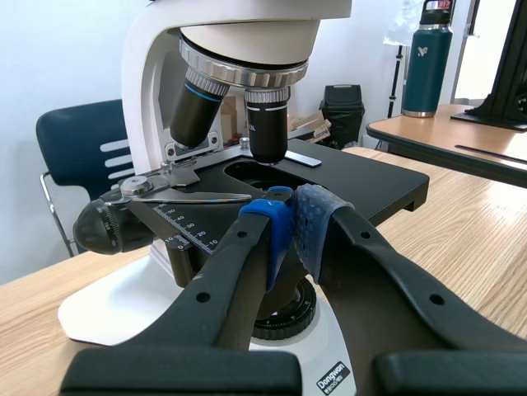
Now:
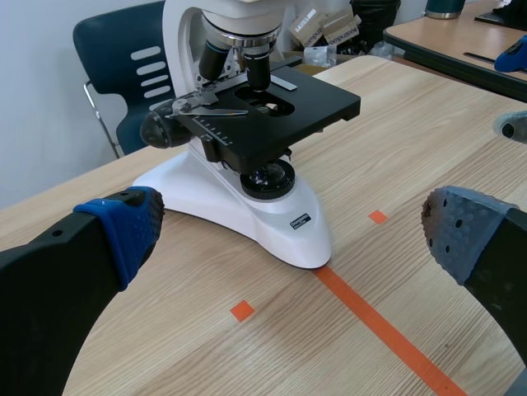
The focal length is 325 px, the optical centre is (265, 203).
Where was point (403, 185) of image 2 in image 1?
hidden
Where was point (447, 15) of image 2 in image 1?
[423, 114]
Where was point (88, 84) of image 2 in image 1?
[46, 175]
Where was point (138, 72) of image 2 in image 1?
[107, 164]
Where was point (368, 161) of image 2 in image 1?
hidden
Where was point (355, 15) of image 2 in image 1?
[325, 119]
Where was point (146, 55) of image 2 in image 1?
[118, 147]
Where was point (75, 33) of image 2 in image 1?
[39, 124]
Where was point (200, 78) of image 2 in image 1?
[172, 152]
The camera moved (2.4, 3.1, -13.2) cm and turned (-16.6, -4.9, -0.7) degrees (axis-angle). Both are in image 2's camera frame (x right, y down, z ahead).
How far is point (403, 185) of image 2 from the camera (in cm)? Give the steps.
In image 1: hidden, so can't triangulate
Estimated depth: about 46.8 cm
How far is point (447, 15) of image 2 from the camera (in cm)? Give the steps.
In image 1: (423, 114)
Lens distortion: small
With the camera's turn undone = (423, 114) rotated by (16.6, 4.9, 0.7) degrees = (487, -5)
Shift in x = 487 - 447 = 40 px
Pixels from centre = 487 - 265 = 222 px
Depth = (focal length * move right - pixels from centre * move ahead) / shift = (325 * 2.4 - 222 * (-13.2)) / 40 = (780 - (-2930.4)) / 40 = 3710.4 / 40 = 92.8 cm
